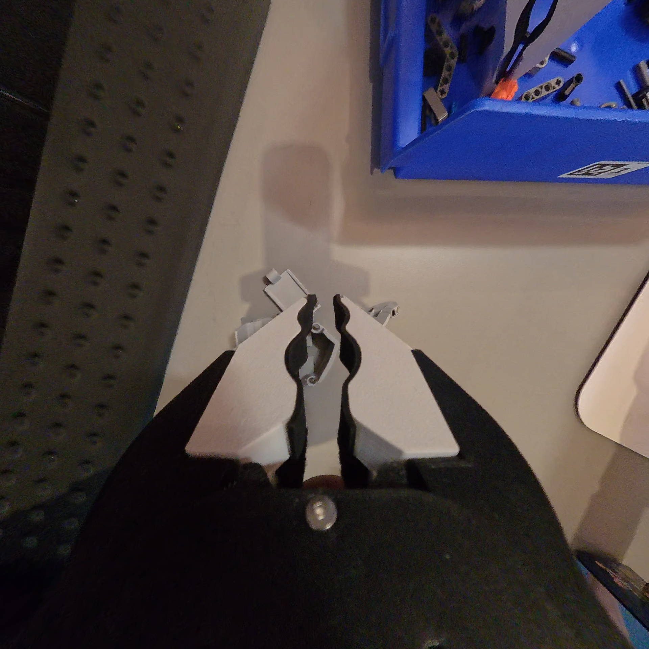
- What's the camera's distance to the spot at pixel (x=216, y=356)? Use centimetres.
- Around 20.9cm.
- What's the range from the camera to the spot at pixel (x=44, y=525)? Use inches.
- About 7.6in.
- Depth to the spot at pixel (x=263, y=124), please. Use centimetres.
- The camera is 19.0cm from the spot at pixel (x=263, y=124).
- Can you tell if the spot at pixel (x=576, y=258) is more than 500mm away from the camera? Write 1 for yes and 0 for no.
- 0
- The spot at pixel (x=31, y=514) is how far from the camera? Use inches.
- Roughly 7.6in from the viewpoint.
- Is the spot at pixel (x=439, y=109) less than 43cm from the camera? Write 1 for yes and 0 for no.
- 1
